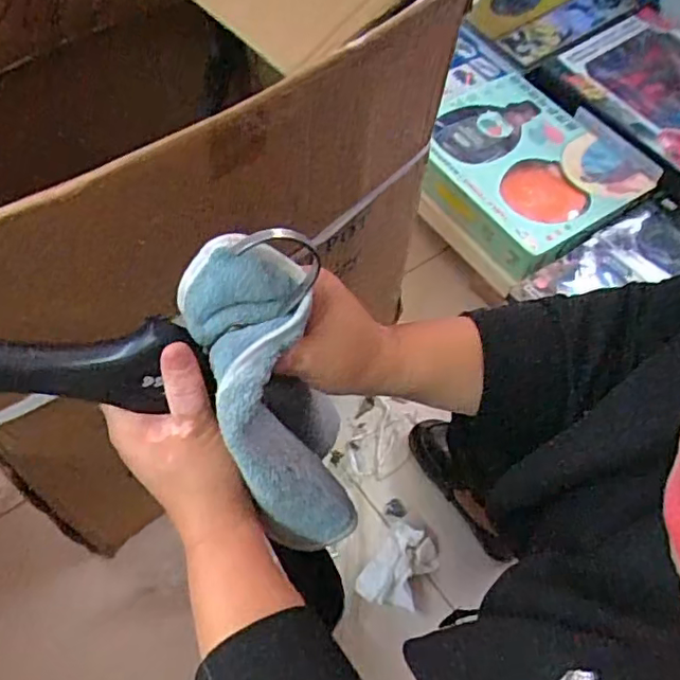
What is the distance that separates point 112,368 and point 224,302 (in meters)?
0.078

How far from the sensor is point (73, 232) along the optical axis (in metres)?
0.411

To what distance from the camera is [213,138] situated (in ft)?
1.407

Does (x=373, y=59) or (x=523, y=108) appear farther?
(x=523, y=108)

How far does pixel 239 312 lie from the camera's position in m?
0.371

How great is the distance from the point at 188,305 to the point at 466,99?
109.5 centimetres

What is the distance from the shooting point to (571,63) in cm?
137.9

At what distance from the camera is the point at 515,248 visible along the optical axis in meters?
1.071

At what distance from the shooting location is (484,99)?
1.320m

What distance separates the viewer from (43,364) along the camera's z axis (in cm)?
36.8

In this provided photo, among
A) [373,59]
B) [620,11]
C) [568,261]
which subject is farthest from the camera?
[620,11]

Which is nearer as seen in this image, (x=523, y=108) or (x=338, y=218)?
(x=338, y=218)

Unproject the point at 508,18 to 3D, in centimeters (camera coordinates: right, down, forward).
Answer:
(39.1, -74.5, 147.3)

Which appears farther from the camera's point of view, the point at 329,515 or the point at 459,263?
the point at 459,263

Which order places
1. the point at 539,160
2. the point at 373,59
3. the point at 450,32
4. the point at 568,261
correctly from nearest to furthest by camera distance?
the point at 373,59 → the point at 450,32 → the point at 568,261 → the point at 539,160

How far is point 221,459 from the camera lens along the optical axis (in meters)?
0.373

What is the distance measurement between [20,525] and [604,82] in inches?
54.94

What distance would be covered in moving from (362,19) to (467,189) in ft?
2.044

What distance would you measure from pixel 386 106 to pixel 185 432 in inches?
14.63

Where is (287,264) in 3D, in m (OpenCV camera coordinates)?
(-0.030, -0.044, 0.368)

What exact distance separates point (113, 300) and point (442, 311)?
2.648 ft

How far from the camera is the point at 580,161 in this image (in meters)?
1.203

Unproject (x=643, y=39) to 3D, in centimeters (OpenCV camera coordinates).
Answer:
(68.4, -67.6, 143.3)
